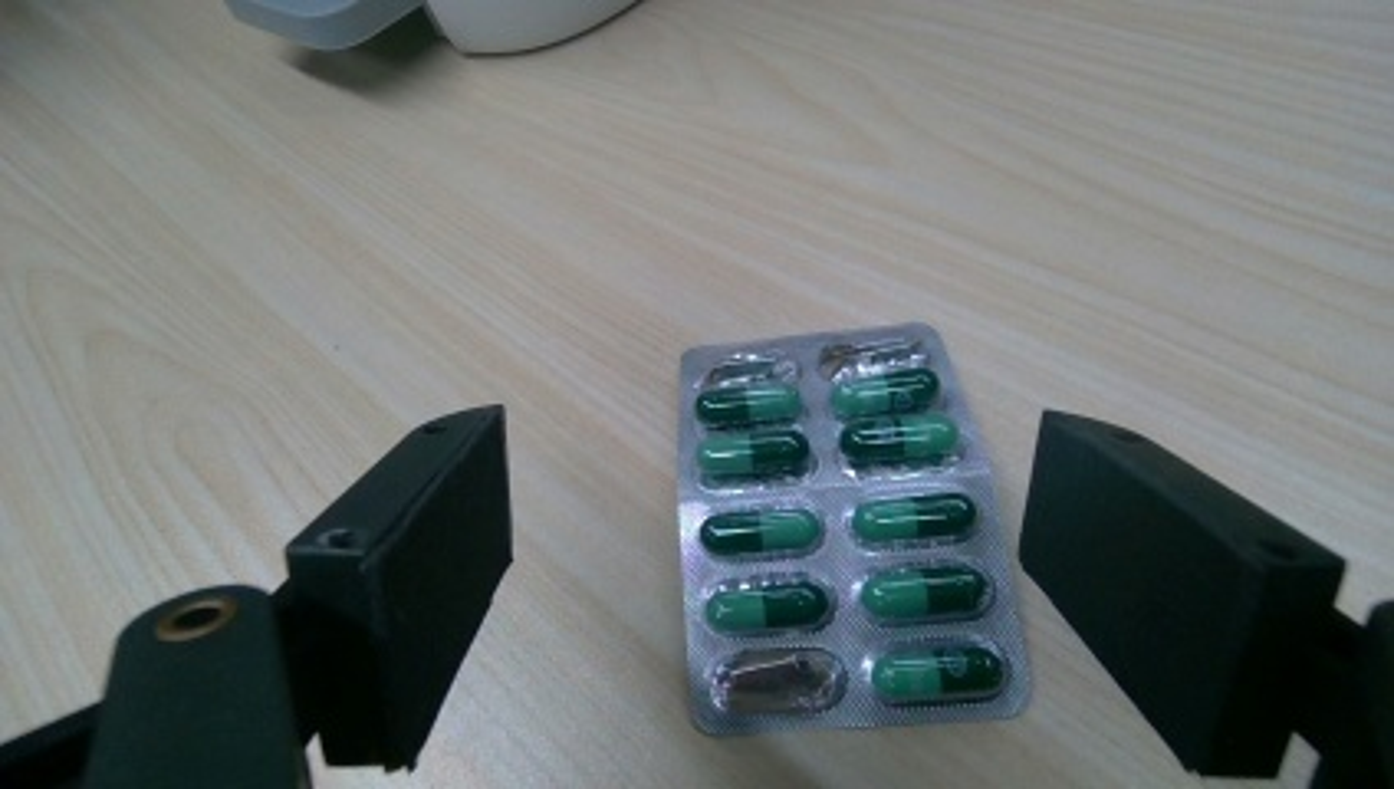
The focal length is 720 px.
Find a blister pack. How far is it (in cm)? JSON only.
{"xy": [849, 599], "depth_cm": 12.4}
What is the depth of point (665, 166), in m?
0.201
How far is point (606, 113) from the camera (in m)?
0.217
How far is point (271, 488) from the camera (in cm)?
16.2
